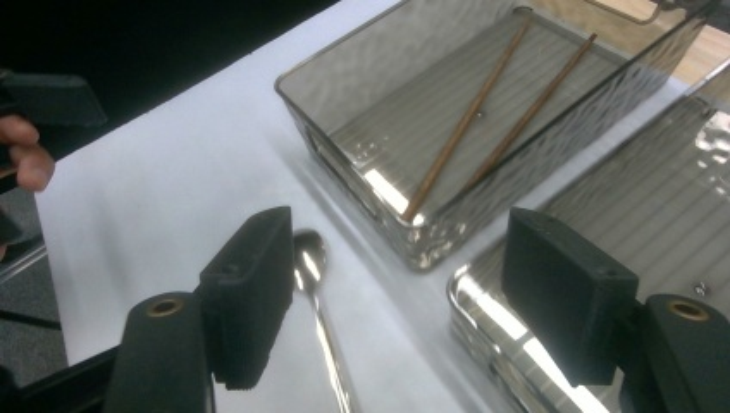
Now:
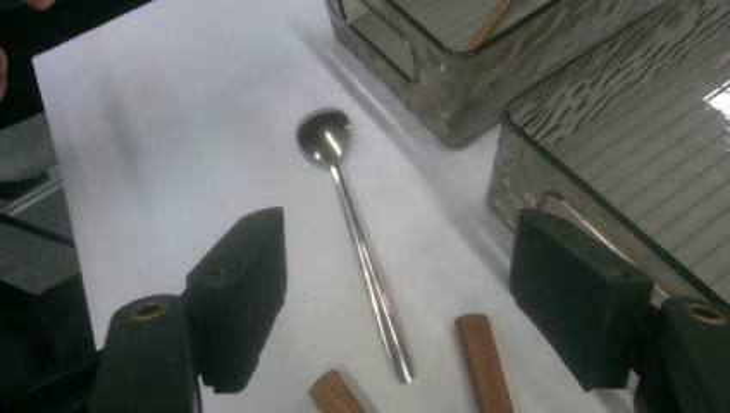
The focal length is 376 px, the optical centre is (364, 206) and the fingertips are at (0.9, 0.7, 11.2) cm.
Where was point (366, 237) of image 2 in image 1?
[343, 367]
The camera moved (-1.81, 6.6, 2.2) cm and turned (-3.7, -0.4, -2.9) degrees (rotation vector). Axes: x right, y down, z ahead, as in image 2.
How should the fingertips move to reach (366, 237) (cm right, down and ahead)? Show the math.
Match in image 1: (343, 367)
Lens distortion: small
Without the rotation = (343, 367) rotated by (3.7, 0.4, 2.9) degrees = (339, 338)
Shift in y = 338 − 237 = 101 px
Pixels from centre = 338 − 206 = 132 px
Depth = (focal length × move down − pixels from centre × move ahead) ÷ shift = (376 × 6.6 − 132 × 2.2) ÷ 101 = (2481.6 − 290.4) ÷ 101 = 2191.2 ÷ 101 = 21.7 cm
Right of the camera = (x − centre x) × depth ÷ focal length = (366 − 364) × 21.7 ÷ 376 = 0.1 cm
Down from the camera = (y − centre y) × depth ÷ focal length = (237 − 206) × 21.7 ÷ 376 = 1.8 cm
From the fingertips = (right, down, depth) − fingertips = (0.1, 1.8, 21.7) − (0.9, 0.7, 11.2) = (-0.8, 1.1, 10.5) cm
Between the fingers? no
